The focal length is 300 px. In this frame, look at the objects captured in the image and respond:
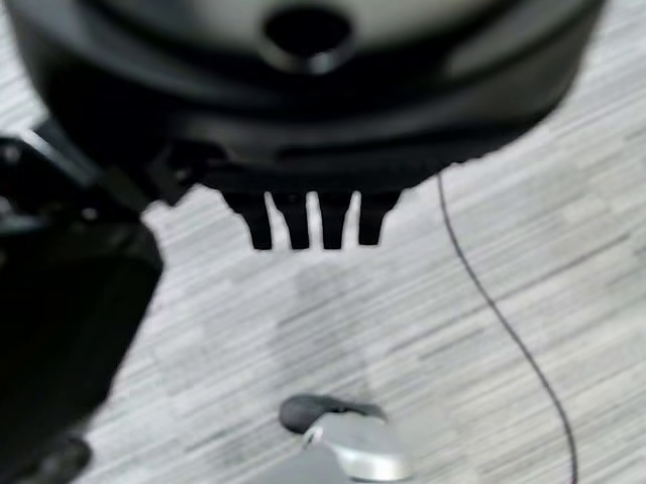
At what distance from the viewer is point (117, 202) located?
0.087m

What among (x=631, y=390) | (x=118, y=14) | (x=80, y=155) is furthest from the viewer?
(x=631, y=390)

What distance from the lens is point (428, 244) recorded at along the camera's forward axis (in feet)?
1.999

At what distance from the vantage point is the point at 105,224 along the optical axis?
0.091 metres

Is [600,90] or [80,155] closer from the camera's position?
[80,155]

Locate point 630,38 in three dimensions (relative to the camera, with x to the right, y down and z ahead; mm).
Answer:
(670, -466, 643)

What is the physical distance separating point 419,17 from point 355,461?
343 millimetres

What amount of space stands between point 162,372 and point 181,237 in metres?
0.281

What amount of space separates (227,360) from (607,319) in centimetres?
72.1

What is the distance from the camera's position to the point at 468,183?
624 mm

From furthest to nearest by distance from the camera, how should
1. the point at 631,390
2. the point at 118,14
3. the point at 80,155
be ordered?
1. the point at 631,390
2. the point at 80,155
3. the point at 118,14

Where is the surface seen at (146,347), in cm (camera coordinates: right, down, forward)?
(-36.3, 19.6, 63.7)

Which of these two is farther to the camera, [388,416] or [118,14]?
[388,416]

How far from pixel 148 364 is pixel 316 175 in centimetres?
70.4

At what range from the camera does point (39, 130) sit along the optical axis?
7.7 cm

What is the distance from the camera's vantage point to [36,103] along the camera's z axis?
785mm

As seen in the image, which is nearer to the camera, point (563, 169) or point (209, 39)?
point (209, 39)

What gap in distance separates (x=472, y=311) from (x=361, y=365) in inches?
9.26

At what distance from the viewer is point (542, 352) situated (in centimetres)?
56.3

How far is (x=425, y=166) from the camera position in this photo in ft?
0.219

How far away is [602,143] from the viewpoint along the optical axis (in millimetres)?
612

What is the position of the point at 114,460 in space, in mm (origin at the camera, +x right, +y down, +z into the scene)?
(-413, 413, 609)

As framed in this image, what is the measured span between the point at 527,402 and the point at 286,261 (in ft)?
1.697
